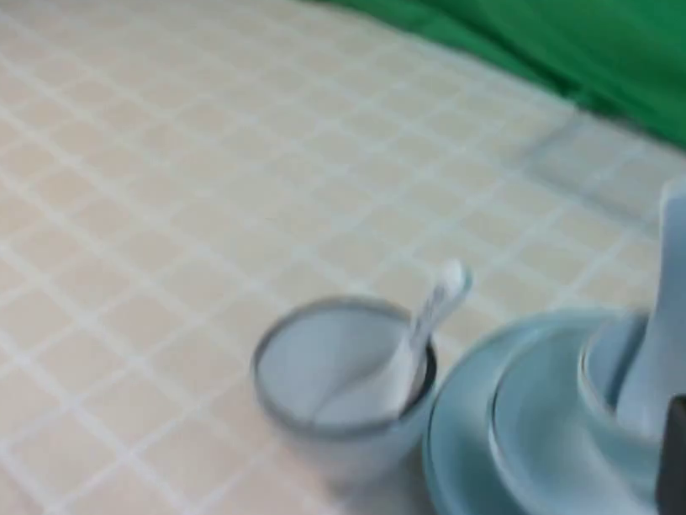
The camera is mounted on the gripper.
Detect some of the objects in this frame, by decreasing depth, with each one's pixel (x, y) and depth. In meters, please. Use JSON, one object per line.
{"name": "white spoon", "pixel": [382, 392], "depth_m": 0.350}
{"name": "white bowl", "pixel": [314, 351], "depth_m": 0.345}

